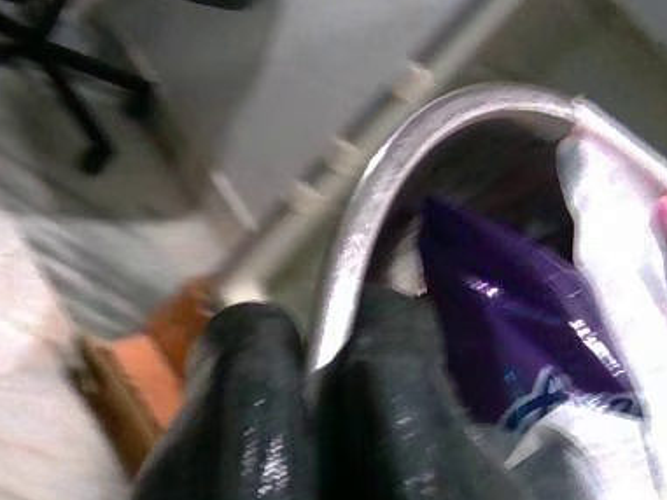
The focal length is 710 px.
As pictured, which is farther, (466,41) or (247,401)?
(466,41)

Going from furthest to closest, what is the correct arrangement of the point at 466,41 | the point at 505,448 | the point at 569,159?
the point at 466,41 → the point at 569,159 → the point at 505,448

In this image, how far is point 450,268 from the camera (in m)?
0.124

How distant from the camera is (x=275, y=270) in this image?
1.061 meters

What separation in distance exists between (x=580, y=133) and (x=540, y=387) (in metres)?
0.065

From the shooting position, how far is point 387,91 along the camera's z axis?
34.45 inches

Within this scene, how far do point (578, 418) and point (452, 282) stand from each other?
0.029m

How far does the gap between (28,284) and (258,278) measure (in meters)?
0.391

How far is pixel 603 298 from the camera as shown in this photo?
13.0 centimetres

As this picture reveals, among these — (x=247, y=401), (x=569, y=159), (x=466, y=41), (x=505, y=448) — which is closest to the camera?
(x=247, y=401)

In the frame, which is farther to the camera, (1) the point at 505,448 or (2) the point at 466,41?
(2) the point at 466,41

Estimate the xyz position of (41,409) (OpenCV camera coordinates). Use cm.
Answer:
(-42.3, 23.1, 96.9)

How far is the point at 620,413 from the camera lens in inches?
4.48

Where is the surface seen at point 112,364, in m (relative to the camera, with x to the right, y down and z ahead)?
(-0.337, 0.175, 1.040)

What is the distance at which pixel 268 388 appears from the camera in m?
0.069

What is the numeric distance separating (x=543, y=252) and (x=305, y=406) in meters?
0.069

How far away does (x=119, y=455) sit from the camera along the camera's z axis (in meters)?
1.012

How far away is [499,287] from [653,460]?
3.5 centimetres

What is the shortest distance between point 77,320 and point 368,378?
1.150 metres

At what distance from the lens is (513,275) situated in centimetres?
12.2

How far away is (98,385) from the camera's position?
103.2cm

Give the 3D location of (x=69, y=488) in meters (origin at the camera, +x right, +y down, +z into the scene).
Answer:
(-0.362, 0.327, 0.917)

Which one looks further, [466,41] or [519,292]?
[466,41]
